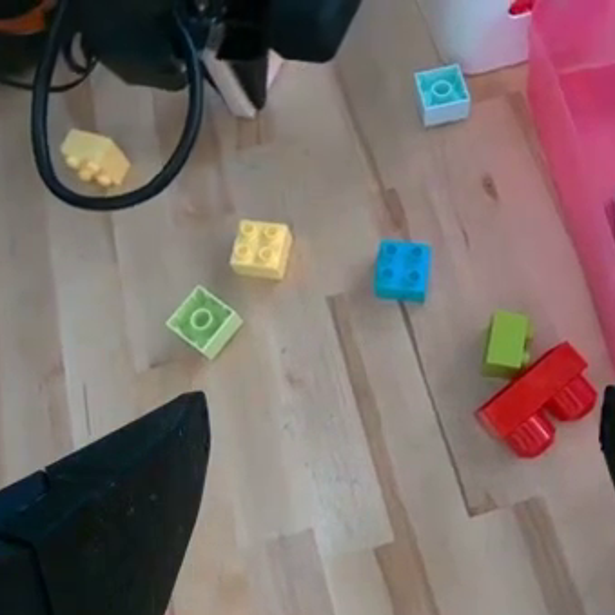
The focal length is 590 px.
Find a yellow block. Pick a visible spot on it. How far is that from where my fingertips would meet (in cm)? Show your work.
Where the fingertips would meet: at (421, 421), depth ≈ 10.9 cm
Yellow block: at (260, 260), depth ≈ 37.6 cm
Ahead = object depth - fingertip depth = 37.6 - 10.9 = 26.7 cm
Right of the fingertips ≈ -7.6 cm
Down from the fingertips ≈ -5.7 cm
Straight-line distance = √(ahead² + right² + down²) = √(26.7² + (-7.6)² + (-5.7)²) = 28.3 cm
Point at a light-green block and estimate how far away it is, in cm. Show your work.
Location: (204, 320)
Edges: (182, 304), (228, 340)
Span in the image = √((228 - 182)² + (340 - 304)²) = 58 px
Real span ≈ 3.7 cm
Distance from the camera = focal length · real span / span in the image = 590 · 3.7 / 58 = 37.6 cm
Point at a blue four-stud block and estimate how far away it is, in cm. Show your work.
Location: (405, 256)
Edges: (398, 300), (406, 242)
Span in the image = √((406 - 398)² + (300 - 242)²) = 59 px
Real span ≈ 3.6 cm
Distance from the camera = focal length · real span / span in the image = 590 · 3.6 / 59 = 36.0 cm
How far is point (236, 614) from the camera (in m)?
0.328
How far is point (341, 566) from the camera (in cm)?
33.2
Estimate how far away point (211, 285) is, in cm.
39.3
